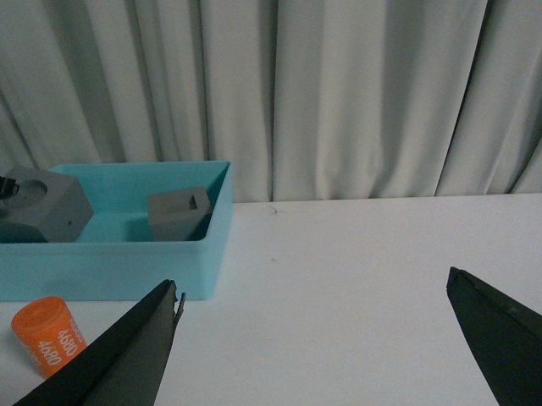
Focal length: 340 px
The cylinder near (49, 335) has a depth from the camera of 31.9 centimetres.
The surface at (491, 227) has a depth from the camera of 57.5 centimetres.
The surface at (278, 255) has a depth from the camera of 52.5 centimetres.
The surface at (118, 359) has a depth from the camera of 6.9 centimetres.
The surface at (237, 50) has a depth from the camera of 51.4 centimetres.
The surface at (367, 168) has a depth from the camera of 63.4 centimetres.
